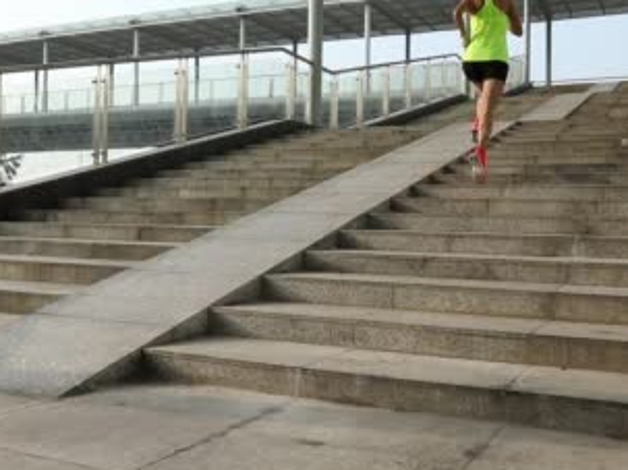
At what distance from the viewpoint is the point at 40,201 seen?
27.8ft

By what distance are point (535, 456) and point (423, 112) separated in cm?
1375

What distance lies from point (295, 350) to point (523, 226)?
99.2 inches

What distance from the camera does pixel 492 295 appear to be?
472cm

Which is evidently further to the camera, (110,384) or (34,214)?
(34,214)

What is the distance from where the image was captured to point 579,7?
2924cm

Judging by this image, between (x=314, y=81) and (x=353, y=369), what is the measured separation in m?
10.6

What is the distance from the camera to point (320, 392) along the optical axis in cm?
389

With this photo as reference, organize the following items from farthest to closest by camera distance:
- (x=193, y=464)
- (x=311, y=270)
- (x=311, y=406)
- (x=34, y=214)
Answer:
(x=34, y=214) > (x=311, y=270) > (x=311, y=406) > (x=193, y=464)

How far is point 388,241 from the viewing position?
238 inches

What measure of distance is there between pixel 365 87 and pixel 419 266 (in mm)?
10440

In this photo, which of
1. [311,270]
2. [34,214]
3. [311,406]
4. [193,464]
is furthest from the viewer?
[34,214]

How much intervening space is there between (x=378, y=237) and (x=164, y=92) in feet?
17.1

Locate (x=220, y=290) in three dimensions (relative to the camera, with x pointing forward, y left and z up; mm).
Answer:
(5086, 590, -353)

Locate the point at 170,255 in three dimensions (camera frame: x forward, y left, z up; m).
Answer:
(6.02, 1.07, -0.15)

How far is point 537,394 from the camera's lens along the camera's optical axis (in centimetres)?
345

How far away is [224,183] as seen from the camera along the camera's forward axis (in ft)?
29.2

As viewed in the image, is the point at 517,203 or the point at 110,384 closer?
the point at 110,384

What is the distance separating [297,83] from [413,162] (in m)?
5.24

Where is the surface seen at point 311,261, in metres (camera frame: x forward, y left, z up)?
(5.71, 0.01, -0.19)

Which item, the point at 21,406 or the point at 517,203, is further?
the point at 517,203

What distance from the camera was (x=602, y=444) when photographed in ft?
10.6

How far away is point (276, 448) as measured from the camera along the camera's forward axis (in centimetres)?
321
